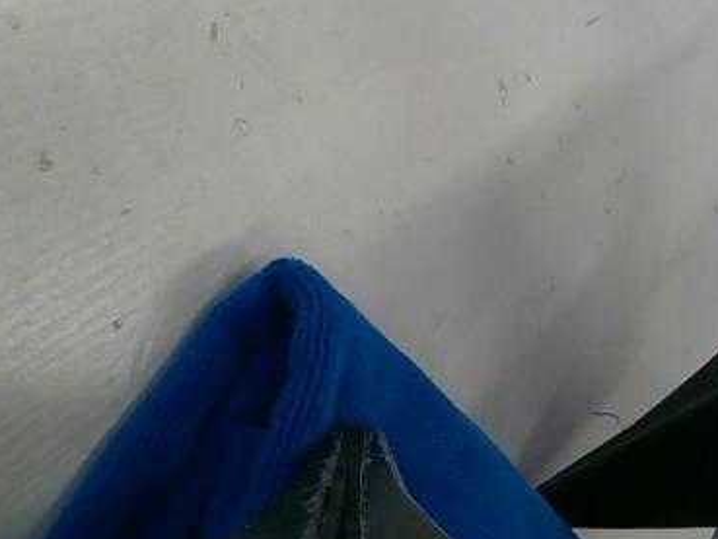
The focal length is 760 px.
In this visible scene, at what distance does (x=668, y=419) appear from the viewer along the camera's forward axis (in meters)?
0.208

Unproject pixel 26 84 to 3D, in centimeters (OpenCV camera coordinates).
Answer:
(-5.4, -3.0, 12.8)

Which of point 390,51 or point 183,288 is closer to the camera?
point 183,288

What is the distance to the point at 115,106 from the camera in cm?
13.9

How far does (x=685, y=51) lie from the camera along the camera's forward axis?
0.324 metres

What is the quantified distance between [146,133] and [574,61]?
0.540 feet

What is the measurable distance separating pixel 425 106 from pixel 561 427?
12.7 cm

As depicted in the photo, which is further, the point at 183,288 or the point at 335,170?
the point at 335,170

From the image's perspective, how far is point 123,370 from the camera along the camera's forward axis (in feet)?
0.465

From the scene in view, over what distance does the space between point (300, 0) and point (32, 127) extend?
0.068m

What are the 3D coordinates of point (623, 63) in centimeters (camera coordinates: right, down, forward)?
(9.9, -7.7, 28.1)

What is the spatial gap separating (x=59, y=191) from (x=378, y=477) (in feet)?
0.238

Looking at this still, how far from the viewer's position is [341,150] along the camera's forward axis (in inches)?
7.08

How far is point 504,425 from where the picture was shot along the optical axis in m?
0.234

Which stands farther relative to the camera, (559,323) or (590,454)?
(559,323)

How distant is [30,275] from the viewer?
0.129 m

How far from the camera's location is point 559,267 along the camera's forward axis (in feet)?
0.834

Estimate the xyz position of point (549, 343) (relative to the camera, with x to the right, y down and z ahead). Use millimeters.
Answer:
(64, 25, 252)

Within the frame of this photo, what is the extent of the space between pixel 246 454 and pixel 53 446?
3.4 centimetres

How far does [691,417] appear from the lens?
20.5 centimetres

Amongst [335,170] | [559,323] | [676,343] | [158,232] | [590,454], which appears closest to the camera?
[158,232]

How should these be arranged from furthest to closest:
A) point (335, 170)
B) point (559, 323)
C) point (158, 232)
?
point (559, 323) > point (335, 170) > point (158, 232)

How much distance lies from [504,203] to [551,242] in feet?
0.099
